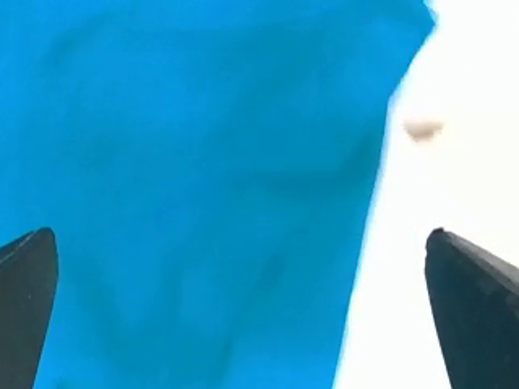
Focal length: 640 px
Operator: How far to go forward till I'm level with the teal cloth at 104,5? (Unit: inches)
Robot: 4.3 inches
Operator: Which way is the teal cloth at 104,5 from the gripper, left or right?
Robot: Left
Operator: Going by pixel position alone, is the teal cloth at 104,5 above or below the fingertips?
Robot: Above
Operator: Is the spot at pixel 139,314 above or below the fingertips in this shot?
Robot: Below
